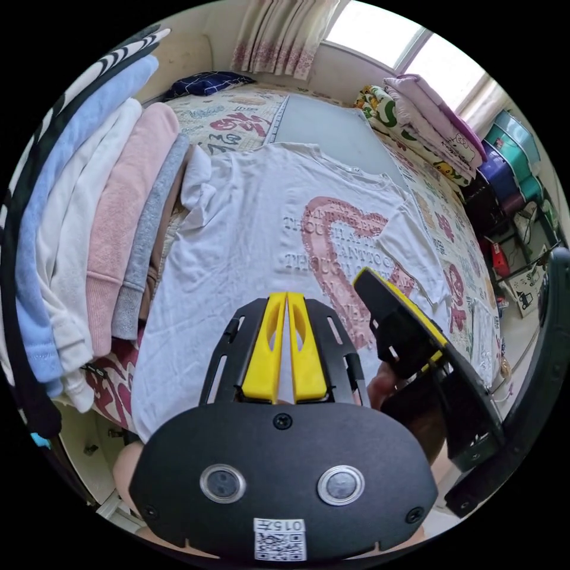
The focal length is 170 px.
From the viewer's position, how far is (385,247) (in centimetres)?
34.2

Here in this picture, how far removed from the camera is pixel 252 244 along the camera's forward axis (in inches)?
10.80

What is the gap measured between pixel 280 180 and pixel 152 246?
0.970 feet

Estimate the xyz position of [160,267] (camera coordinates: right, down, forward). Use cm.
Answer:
(-23.2, -4.3, 25.2)

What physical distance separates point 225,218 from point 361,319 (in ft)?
1.063

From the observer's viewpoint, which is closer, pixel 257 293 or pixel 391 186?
pixel 257 293

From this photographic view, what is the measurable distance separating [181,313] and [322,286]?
238mm

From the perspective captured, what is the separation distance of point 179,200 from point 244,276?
0.258 metres

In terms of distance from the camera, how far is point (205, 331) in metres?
0.229

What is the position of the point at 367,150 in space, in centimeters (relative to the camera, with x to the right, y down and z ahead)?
(35.1, -60.9, 51.9)

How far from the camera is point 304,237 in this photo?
0.301 metres

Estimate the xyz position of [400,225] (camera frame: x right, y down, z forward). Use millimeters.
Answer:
(321, -182, 385)

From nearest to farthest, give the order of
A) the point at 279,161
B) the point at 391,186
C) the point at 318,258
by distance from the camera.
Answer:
1. the point at 318,258
2. the point at 279,161
3. the point at 391,186

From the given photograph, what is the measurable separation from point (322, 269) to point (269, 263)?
0.094 metres

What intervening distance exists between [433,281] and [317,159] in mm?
481

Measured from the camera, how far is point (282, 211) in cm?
30.6

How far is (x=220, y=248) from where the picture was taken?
281mm

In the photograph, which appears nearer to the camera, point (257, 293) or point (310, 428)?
point (310, 428)

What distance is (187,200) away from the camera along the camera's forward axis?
29.3 cm

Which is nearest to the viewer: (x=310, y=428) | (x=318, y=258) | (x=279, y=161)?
(x=310, y=428)

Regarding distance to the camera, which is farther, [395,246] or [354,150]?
[354,150]

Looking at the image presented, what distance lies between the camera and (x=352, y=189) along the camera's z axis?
380mm

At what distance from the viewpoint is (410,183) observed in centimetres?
56.2
